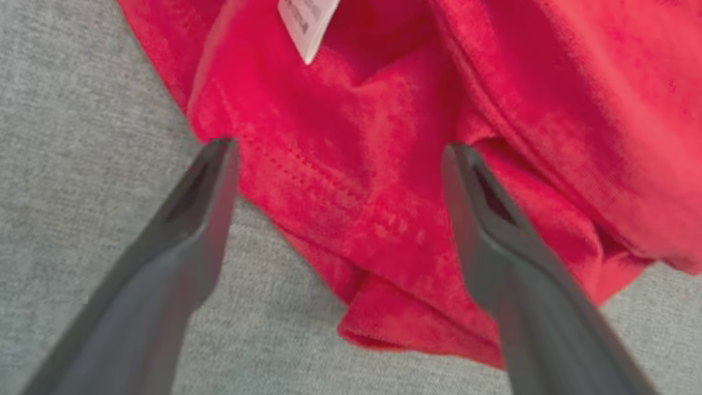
the spot at pixel (593, 151) z-depth (cm): 11
the spot at pixel (15, 291) distance from the spot at pixel (310, 32) (cm): 9
the spot at pixel (23, 91) observed depth (cm): 11
the spot at pixel (610, 205) ↔ the spot at pixel (23, 91) distance (cm): 13
